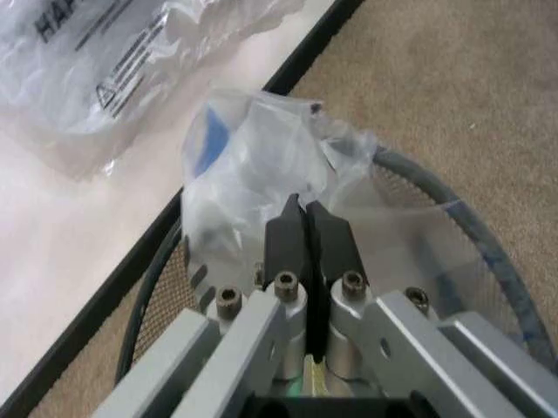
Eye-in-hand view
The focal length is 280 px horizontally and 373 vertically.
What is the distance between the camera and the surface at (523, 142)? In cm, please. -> 41.6
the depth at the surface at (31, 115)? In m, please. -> 0.268
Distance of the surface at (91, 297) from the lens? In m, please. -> 0.476
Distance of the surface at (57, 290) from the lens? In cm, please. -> 42.8
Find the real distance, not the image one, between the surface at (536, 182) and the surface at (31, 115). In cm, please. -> 61.1
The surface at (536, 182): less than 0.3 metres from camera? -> No.
